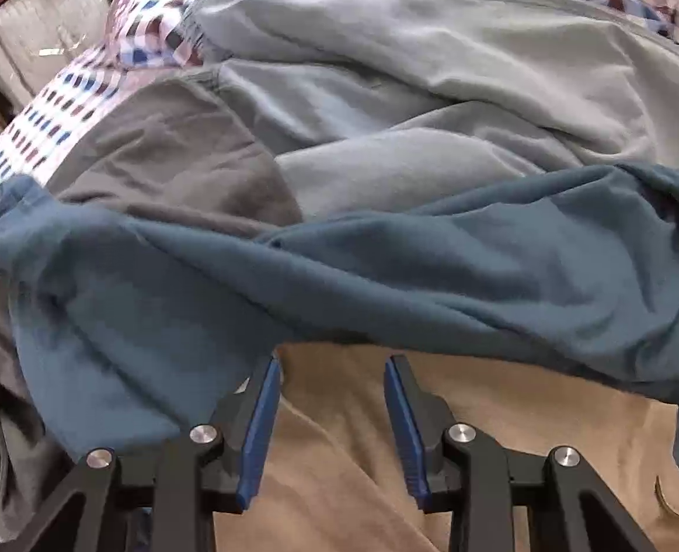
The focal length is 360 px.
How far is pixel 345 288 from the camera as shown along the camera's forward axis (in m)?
0.142

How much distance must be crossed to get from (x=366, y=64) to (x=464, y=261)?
0.201m

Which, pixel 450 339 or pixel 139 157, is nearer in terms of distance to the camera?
pixel 450 339

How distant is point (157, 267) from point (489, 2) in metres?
0.364

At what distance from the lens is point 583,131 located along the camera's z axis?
20.6 cm

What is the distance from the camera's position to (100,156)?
233mm

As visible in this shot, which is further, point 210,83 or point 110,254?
point 210,83

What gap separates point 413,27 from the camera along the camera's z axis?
0.243 metres

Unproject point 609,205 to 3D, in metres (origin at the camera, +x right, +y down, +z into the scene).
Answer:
(0.151, -0.039, 0.156)

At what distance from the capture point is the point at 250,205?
20.5cm

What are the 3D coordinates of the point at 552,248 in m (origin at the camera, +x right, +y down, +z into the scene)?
(0.101, -0.013, 0.149)

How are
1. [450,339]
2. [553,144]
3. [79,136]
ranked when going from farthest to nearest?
[79,136], [553,144], [450,339]

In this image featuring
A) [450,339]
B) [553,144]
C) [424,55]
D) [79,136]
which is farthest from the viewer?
[79,136]

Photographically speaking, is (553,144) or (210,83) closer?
(553,144)

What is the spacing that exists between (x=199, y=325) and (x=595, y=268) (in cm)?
19.4

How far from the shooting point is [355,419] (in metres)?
0.148

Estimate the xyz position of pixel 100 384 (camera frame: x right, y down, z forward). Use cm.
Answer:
(-12.4, 5.7, 15.2)

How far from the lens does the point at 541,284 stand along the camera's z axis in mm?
140

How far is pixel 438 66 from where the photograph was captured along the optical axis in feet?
0.796

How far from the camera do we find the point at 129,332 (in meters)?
0.159

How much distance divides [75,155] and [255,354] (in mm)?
246

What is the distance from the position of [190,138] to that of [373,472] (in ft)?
0.772

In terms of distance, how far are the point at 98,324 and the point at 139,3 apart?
0.494 m
